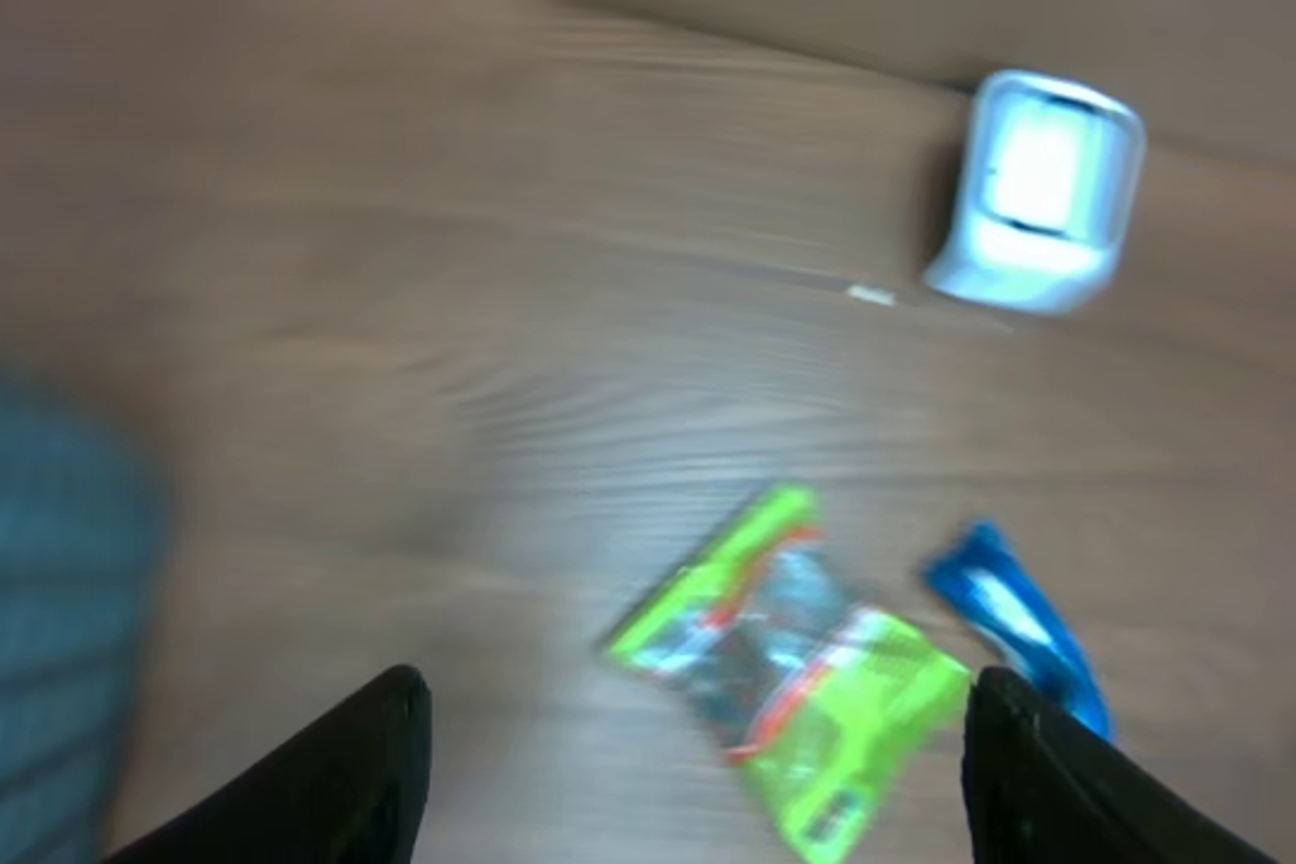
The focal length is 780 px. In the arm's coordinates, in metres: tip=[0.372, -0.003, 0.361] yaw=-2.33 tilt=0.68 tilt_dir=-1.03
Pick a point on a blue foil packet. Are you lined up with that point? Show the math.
Blue foil packet: pixel (978, 574)
Going straight down, the gripper lands at: (552, 612)
Gap right in the image ≈ 0.254 m
Gap up in the image ≈ 0.024 m
Image right, in the arm's axes = (cos(yaw), sin(yaw)) = (cos(-2.33), sin(-2.33)) = (-0.688, -0.725)
Image up, in the arm's axes = (-sin(yaw), cos(yaw)) = (0.725, -0.688)
Move = gap right × image right + gap up × image up = 0.254 × (-0.688, -0.725) + 0.024 × (0.725, -0.688) = (-0.157, -0.201) m
New position = tip + move = (0.372, -0.003) + (-0.157, -0.201) = (0.215, -0.204) m
Length of the move = √((-0.157)² + (-0.201)²) = 0.255 m
Lined up (within 0.02 m)? 0.255 ≥ 0.02, so no
